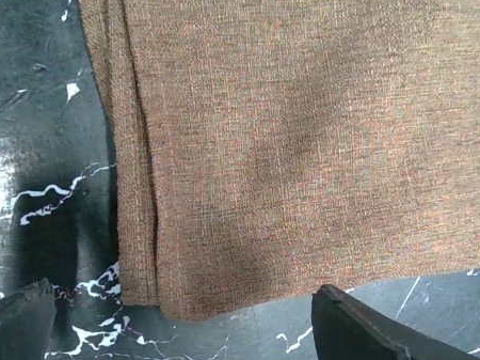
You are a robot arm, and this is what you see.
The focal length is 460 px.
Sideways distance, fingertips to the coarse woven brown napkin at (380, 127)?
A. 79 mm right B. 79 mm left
A
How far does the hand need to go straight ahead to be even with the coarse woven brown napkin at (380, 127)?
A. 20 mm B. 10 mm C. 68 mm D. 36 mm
C
